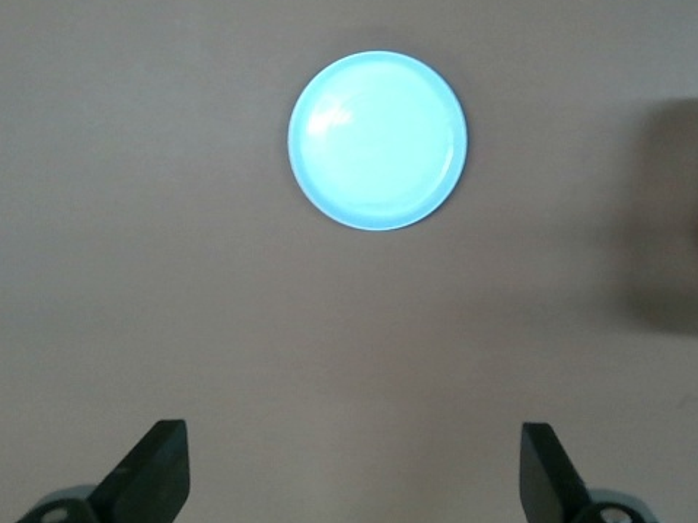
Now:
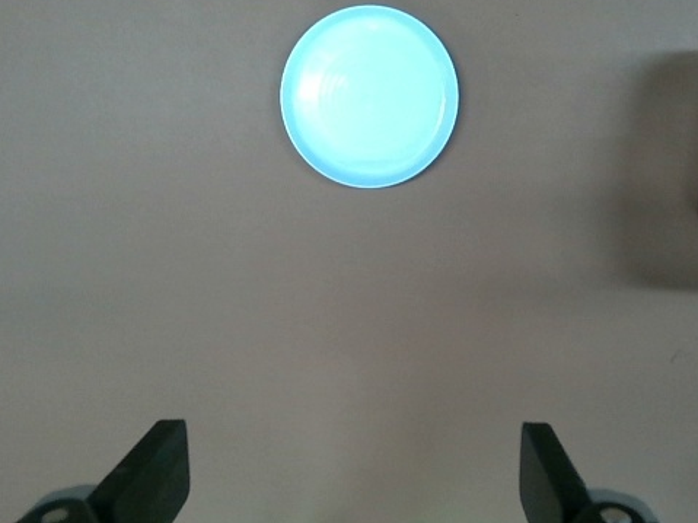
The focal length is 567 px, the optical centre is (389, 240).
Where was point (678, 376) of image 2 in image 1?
[686, 422]
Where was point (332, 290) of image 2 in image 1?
[337, 331]
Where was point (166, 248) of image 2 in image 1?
[171, 287]
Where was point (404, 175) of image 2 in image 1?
[410, 218]
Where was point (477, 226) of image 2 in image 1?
[483, 269]
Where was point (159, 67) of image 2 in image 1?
[169, 109]
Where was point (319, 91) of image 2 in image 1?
[328, 133]
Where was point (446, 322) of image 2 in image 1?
[452, 365]
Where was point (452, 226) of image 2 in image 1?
[458, 269]
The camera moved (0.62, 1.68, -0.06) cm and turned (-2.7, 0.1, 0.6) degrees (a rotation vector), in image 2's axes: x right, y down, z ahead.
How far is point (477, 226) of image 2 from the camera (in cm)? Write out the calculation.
Same point in image 1: (483, 269)
Lens distortion: small
Corrected for the turn = (483, 269) rotated by (2.7, -0.1, -0.6) degrees = (482, 241)
Parallax in y = 241 - 226 = 15 px
Pixels from centre = 241 - 240 = 1 px
Depth = (focal length * move down - pixels from centre * move ahead) / parallax = (567 * 1.68 - 1 * (-0.06)) / 15 = (952.56 - (-0.06)) / 15 = 952.62 / 15 = 63.5 cm
